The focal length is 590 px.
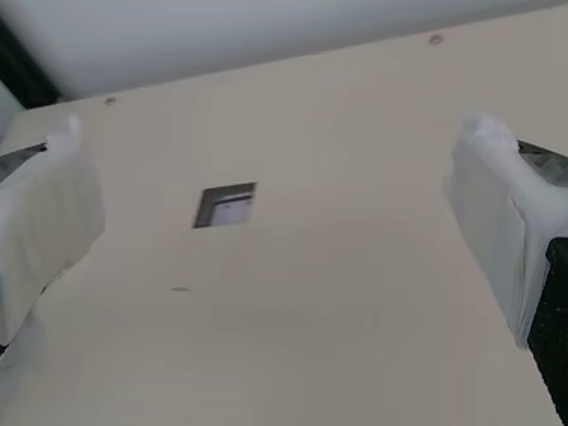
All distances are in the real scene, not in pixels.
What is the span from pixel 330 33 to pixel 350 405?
470 mm

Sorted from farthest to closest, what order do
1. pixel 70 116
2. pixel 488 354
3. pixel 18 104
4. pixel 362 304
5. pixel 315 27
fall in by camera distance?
pixel 18 104 → pixel 70 116 → pixel 315 27 → pixel 362 304 → pixel 488 354

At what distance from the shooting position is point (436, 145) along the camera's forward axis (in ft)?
1.817

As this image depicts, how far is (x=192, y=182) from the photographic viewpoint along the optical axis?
0.642 meters

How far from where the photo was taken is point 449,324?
0.449m

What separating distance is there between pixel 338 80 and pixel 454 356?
1.129 ft

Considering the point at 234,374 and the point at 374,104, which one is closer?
the point at 234,374

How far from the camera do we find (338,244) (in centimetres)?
52.7

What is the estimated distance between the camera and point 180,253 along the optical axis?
58.7 cm

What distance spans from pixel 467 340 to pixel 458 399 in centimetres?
4.4

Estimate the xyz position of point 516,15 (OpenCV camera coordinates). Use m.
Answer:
(0.257, -0.218, 0.626)

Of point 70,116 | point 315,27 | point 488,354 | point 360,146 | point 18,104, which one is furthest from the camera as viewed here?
point 18,104

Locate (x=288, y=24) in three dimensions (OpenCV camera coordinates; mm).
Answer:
(6, -240, 737)

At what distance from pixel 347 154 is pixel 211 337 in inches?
8.56

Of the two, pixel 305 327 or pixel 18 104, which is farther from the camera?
pixel 18 104

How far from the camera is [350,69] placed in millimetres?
664

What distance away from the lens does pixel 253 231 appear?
57.1cm

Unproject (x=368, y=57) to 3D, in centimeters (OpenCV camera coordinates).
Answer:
(9.7, -17.9, 66.7)

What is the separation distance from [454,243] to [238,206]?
0.217 meters

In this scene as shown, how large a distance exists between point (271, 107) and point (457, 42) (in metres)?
0.219

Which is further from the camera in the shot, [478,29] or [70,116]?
[70,116]

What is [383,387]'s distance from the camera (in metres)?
0.440

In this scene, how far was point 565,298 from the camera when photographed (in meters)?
0.080
